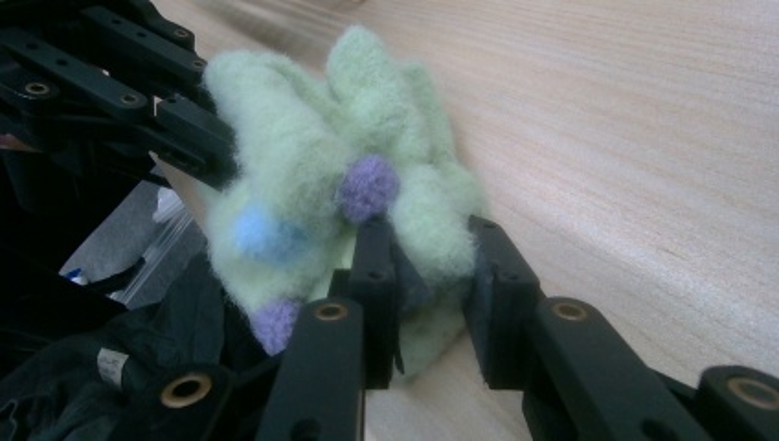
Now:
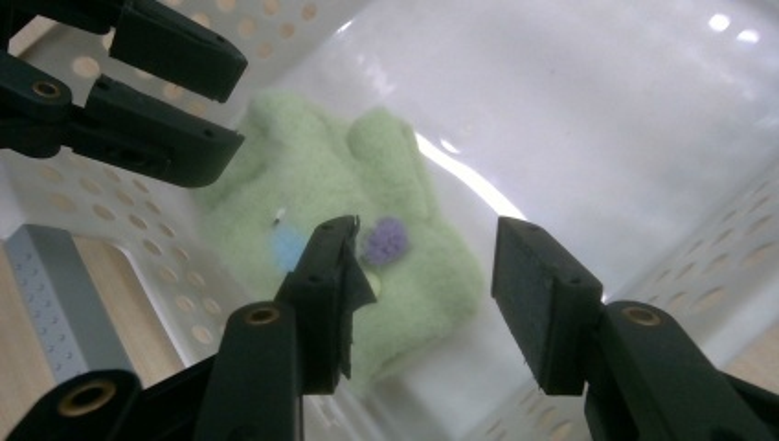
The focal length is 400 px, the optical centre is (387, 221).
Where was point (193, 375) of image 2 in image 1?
on the gripper
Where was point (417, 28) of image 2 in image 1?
out of view
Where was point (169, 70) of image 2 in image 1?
moved
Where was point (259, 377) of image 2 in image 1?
on the gripper
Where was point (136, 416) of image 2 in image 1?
on the gripper
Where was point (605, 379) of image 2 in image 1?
on the gripper
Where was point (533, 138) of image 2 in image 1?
out of view
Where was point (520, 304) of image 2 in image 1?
on the gripper
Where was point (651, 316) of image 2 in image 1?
on the gripper
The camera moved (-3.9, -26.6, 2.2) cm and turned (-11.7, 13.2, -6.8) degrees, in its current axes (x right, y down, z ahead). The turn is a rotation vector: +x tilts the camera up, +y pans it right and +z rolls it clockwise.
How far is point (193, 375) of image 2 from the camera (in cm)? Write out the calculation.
Same point in image 1: it moves with the camera, so can't triangulate
Depth by eye ≈ 6.2 cm
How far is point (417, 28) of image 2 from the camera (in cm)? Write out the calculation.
Same point in image 1: out of view, so can't triangulate
Depth by eye ≈ 20.6 cm
